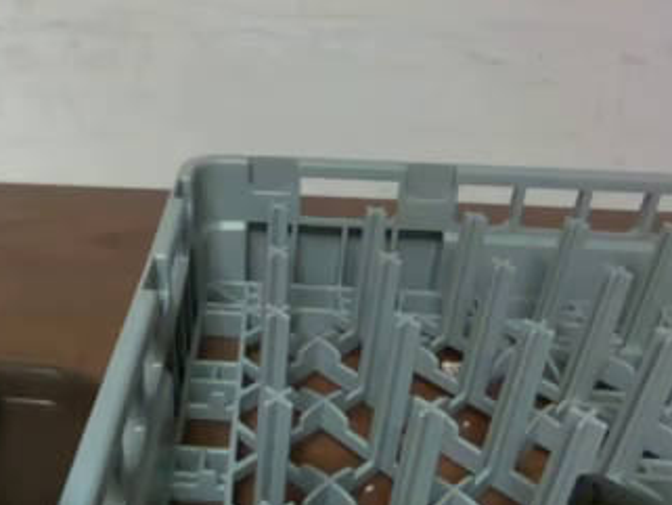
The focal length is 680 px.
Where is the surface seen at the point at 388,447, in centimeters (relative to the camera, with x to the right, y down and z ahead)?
(2.3, 8.9, 31.4)

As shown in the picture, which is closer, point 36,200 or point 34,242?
point 34,242

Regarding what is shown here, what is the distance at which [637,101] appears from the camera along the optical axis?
59.8cm

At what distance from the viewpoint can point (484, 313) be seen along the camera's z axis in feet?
1.20

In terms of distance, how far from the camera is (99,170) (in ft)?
1.93

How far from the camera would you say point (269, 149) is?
0.59 m

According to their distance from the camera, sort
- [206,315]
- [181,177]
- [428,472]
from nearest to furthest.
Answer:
[428,472]
[181,177]
[206,315]

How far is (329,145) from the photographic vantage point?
595 mm

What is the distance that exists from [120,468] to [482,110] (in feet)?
1.52

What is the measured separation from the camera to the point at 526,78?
1.910 feet

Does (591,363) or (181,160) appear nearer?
(591,363)

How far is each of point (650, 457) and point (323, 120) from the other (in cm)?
35.4

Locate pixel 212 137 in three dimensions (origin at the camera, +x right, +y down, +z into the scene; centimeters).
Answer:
(-10.8, -10.0, 58.4)

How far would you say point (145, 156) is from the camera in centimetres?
58.6

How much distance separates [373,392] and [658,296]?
0.565ft

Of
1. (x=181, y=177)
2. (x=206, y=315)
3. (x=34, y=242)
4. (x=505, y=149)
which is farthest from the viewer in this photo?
(x=505, y=149)

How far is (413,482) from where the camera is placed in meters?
0.25

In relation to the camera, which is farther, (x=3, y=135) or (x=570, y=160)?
(x=570, y=160)

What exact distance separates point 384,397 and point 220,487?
0.08 metres

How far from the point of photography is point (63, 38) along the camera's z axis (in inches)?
21.09

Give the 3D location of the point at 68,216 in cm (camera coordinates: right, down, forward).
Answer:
(-22.3, -3.0, 54.0)

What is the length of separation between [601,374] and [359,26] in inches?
12.42

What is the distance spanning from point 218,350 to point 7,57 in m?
0.34
